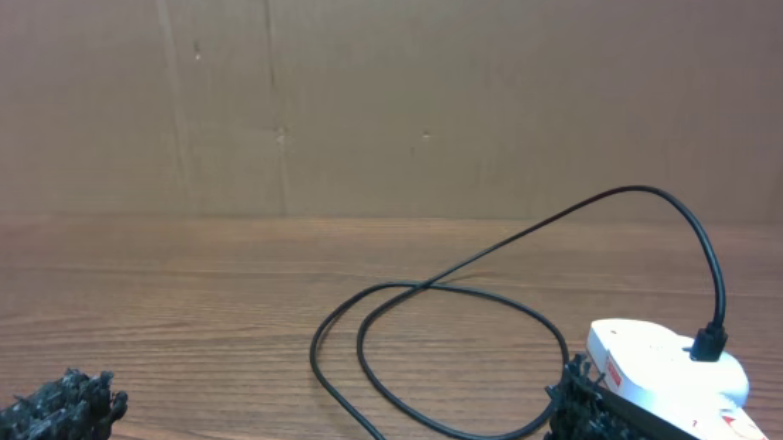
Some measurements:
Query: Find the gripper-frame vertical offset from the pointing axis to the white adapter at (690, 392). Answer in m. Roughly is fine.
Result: 0.12 metres down
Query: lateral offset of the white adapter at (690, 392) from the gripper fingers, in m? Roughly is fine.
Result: 0.20 metres right
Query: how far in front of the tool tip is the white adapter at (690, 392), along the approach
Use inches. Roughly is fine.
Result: 5 inches
